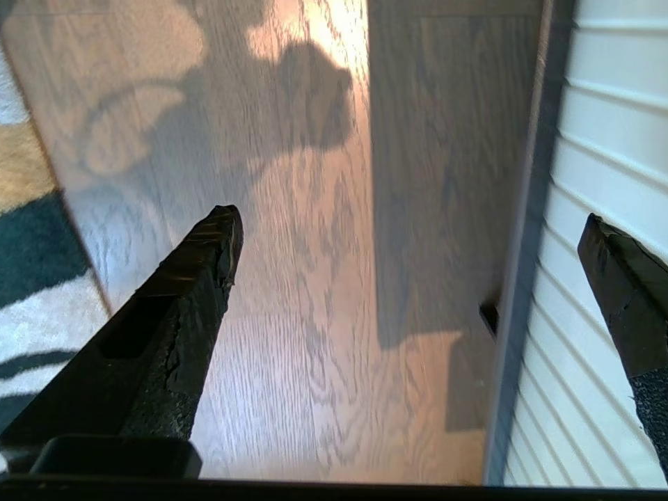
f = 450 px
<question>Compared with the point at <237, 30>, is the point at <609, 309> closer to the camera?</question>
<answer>yes</answer>
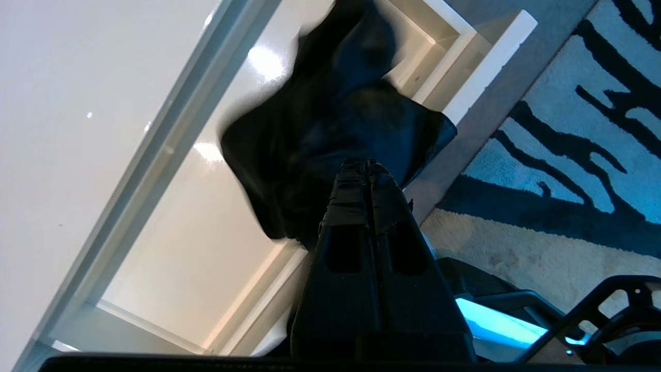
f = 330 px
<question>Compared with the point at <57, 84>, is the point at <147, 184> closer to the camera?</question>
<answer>no</answer>
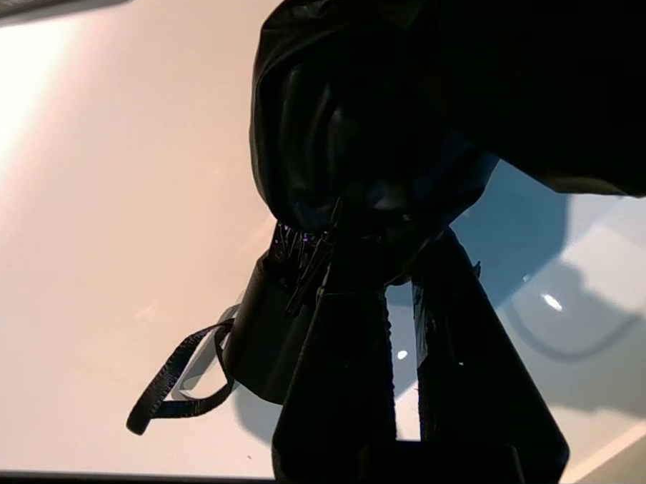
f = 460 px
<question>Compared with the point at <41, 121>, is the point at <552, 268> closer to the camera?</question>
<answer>no</answer>
